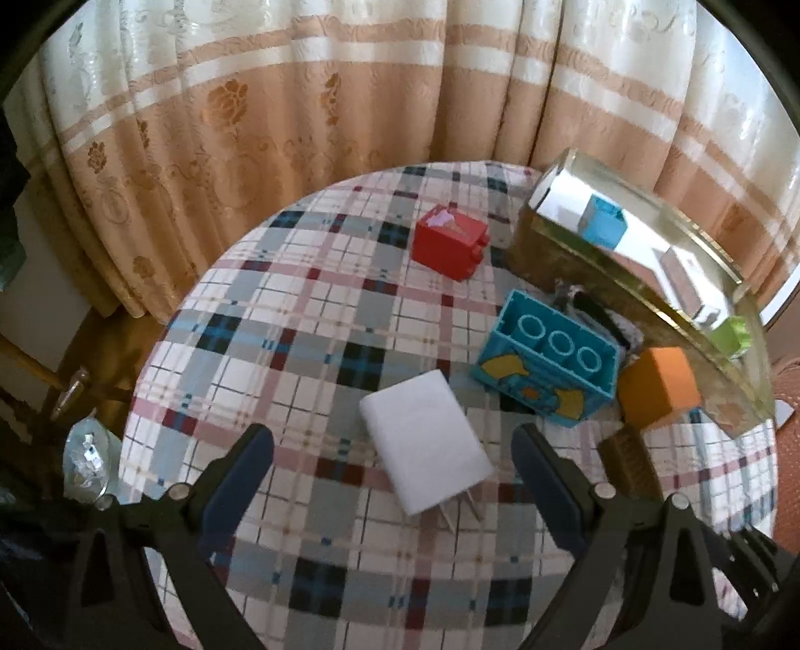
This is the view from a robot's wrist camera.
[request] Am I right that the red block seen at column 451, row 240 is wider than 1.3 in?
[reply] yes
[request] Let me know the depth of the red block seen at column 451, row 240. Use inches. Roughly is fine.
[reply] 7
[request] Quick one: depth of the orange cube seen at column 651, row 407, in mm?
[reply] 120
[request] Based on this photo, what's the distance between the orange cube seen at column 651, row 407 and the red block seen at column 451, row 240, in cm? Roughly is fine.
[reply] 15
